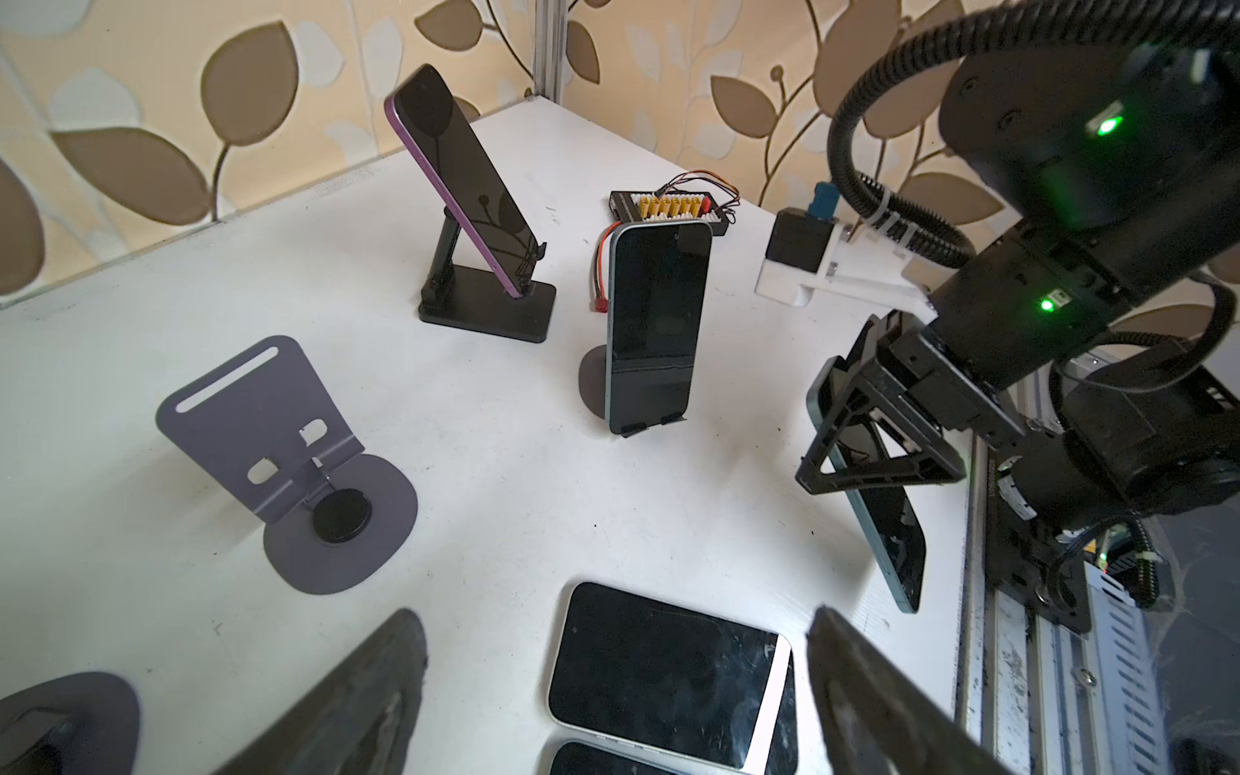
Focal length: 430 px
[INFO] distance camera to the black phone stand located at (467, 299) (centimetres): 40
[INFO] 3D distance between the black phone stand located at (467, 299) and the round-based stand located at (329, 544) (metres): 0.22
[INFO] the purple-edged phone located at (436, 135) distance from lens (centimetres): 29
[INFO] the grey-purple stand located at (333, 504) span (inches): 6
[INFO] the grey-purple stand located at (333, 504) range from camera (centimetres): 28
